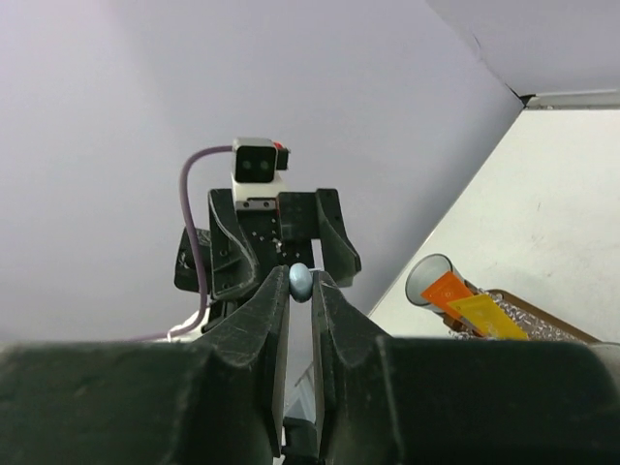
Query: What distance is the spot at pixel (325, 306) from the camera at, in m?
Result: 0.103 m
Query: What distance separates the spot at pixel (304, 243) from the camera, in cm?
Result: 37.8 cm
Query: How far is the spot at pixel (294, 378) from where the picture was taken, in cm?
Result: 92.9 cm
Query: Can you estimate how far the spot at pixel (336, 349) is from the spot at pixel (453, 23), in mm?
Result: 847 mm
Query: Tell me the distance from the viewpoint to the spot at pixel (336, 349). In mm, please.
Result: 72 mm
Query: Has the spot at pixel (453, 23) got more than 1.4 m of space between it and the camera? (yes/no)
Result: No
